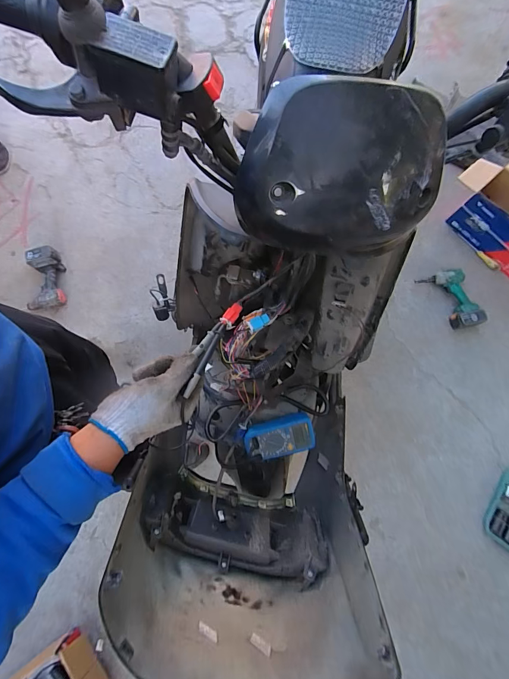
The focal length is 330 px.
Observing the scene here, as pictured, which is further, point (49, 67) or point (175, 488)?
point (49, 67)

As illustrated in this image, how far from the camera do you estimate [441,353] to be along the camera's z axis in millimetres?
1313

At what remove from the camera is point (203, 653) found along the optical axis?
18.26 inches

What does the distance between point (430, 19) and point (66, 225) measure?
219.3 cm

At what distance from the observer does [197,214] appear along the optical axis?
0.49 m

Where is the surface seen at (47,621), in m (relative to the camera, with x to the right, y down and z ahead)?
(-0.644, 0.867, 1.070)

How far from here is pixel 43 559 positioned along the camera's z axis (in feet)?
1.03

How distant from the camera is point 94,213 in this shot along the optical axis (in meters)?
1.36

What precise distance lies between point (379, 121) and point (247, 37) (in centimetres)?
190.2

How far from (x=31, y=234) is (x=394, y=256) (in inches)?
56.84

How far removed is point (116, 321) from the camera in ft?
4.20

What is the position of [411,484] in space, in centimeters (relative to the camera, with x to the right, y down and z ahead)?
(54.6, 49.8, 121.4)

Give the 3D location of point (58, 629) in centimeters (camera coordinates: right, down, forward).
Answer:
(-60.4, 88.1, 106.1)

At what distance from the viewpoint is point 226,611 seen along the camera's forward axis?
57.4 centimetres

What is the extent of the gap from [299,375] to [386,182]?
46.1 centimetres

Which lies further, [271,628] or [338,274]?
[271,628]

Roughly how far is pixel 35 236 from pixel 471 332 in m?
1.81

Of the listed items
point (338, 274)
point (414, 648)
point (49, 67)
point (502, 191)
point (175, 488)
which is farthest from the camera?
point (49, 67)

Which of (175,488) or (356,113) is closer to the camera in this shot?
(356,113)

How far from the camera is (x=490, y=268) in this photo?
1.42 meters

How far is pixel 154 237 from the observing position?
1.37 meters

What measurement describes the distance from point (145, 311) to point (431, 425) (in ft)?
3.76

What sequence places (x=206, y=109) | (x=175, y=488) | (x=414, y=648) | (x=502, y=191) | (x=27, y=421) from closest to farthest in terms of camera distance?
(x=206, y=109), (x=27, y=421), (x=175, y=488), (x=414, y=648), (x=502, y=191)
